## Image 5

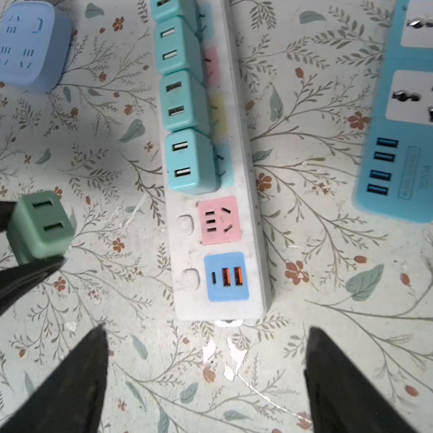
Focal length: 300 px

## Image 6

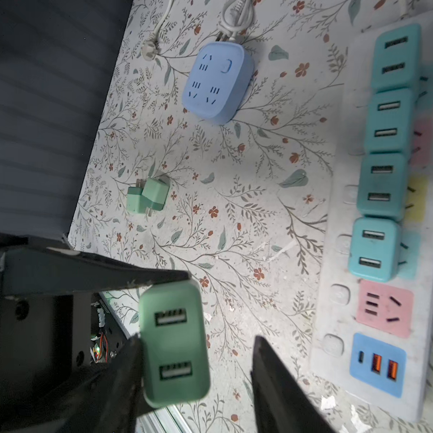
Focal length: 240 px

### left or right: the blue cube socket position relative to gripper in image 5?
Left

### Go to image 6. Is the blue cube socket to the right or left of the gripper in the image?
Right

